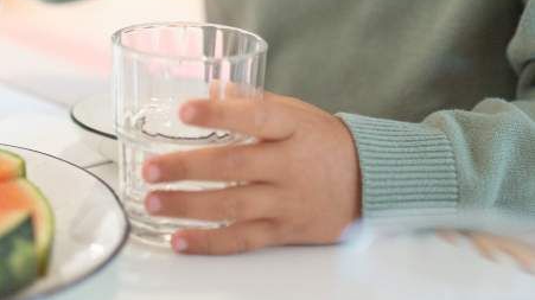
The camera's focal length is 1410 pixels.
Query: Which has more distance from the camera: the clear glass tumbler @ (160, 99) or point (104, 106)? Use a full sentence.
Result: Comparing how far point (104, 106) and the clear glass tumbler @ (160, 99) are from the camera, the farther is point (104, 106).
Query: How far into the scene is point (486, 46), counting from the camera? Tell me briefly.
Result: The camera sees point (486, 46) at a depth of 0.836 m.
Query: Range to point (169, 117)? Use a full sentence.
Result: From the viewpoint of this photo, point (169, 117) is 0.616 m away.
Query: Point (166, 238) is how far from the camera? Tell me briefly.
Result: The z-distance from the camera to point (166, 238) is 0.605 m.
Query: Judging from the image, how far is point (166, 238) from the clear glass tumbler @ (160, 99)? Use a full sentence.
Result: The vector from point (166, 238) to the clear glass tumbler @ (160, 99) has a length of 0.061 m.
